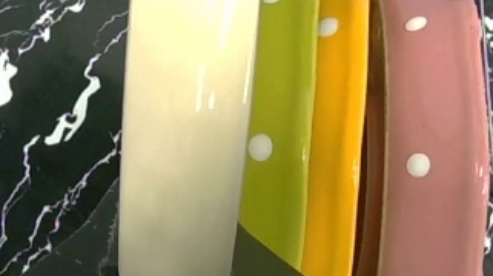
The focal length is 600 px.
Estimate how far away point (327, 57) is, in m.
0.176
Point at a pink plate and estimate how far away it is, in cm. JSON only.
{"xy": [433, 128], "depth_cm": 16.8}
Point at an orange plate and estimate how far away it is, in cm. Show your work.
Pixel: (341, 112)
Edge pixels: (313, 111), (364, 115)
Apparent size = √((364 − 313)² + (115 − 111)²) = 51 px
Actual size ≈ 1.4 cm
Distance from the camera = focal length × actual size / apparent size = 600 × 1.4 / 51 = 16.5 cm
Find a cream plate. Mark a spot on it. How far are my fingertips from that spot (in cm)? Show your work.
Where the fingertips would meet: pixel (163, 196), depth ≈ 14.9 cm
Cream plate: pixel (195, 51), depth ≈ 7.5 cm
Forward = object depth − fingertip depth = 7.5 − 14.9 = -7.4 cm
Right of the fingertips ≈ 0.5 cm
Down from the fingertips ≈ -2.8 cm
Total distance = √(forward² + right² + down²) = √((-7.4)² + 0.5² + (-2.8)²) = 7.9 cm
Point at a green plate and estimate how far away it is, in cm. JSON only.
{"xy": [291, 97], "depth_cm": 17.0}
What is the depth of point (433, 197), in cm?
16.2
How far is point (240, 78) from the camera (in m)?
0.077
